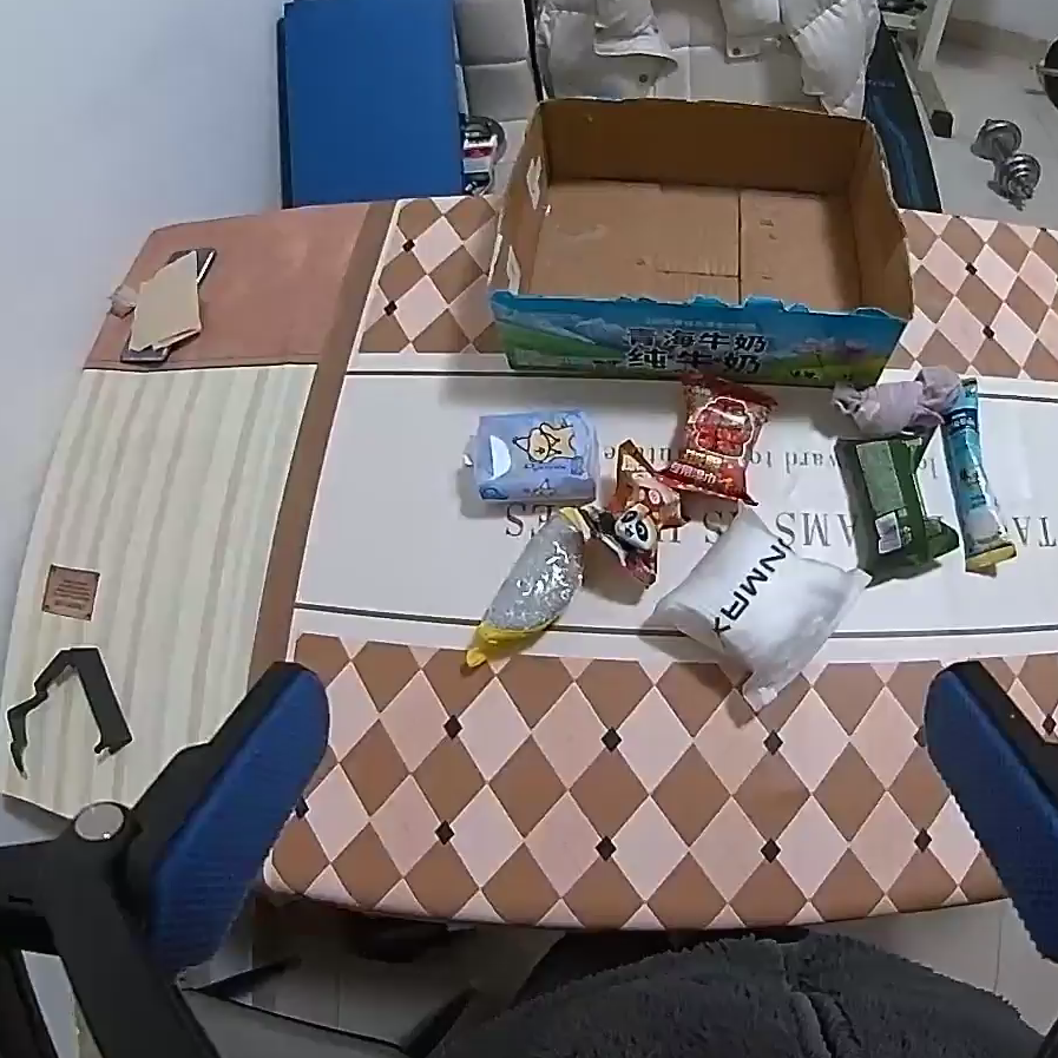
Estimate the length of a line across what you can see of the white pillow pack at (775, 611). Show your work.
Real span ≈ 10.7 cm
Edge pixels: (708, 551), (819, 650)
Span in the image = √((819 - 708)² + (650 - 551)²) = 149 px
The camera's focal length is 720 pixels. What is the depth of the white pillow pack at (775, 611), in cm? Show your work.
Depth = focal length × real span / span in the image = 720 × 10.7 / 149 = 51.7 cm
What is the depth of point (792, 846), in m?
0.450
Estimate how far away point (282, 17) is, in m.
0.928
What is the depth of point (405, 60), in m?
1.000
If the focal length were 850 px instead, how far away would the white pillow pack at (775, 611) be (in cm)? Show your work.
Depth = focal length × real span / span in the image = 850 × 10.7 / 149 = 61.0 cm
